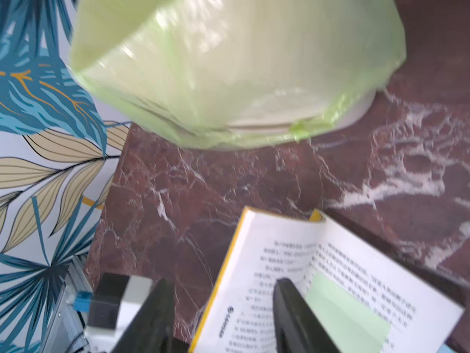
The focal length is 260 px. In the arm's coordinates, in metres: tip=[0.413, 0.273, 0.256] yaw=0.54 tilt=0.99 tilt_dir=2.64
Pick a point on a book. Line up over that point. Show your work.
Book: at (388, 320)
Where the gripper would land: (359, 260)
Offset right in the image ~ 0.017 m
Offset up in the image ~ -0.049 m
Image right, in the arm's axes = (cos(yaw), sin(yaw)) = (cos(0.54), sin(0.54)) = (0.858, 0.514)
Image up, in the arm's axes = (-sin(yaw), cos(yaw)) = (-0.514, 0.858)
Move = offset right * image right + offset up * image up = 0.017 * (0.858, 0.514) + (-0.049) * (-0.514, 0.858) = (0.040, -0.033) m
New position = tip + move = (0.413, 0.273) + (0.040, -0.033) = (0.453, 0.240) m
Distance to move = sqrt(0.040**2 + (-0.033)**2) = 0.052 m
Lined up before the move (within 0.02 m)? 0.052 >= 0.02, so no
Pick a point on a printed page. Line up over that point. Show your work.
Printed page: at (272, 247)
Where the gripper would land: (359, 260)
Offset right in the image ~ -0.052 m
Offset up in the image ~ 0.011 m
Image right, in the arm's axes = (cos(yaw), sin(yaw)) = (cos(0.54), sin(0.54)) = (0.858, 0.514)
Image up, in the arm's axes = (-sin(yaw), cos(yaw)) = (-0.514, 0.858)
Move = offset right * image right + offset up * image up = -0.052 * (0.858, 0.514) + 0.011 * (-0.514, 0.858) = (-0.050, -0.017) m
New position = tip + move = (0.413, 0.273) + (-0.050, -0.017) = (0.363, 0.256) m
Distance to move = sqrt((-0.050)**2 + (-0.017)**2) = 0.053 m
Lined up before the move (within 0.02 m)? 0.053 >= 0.02, so no
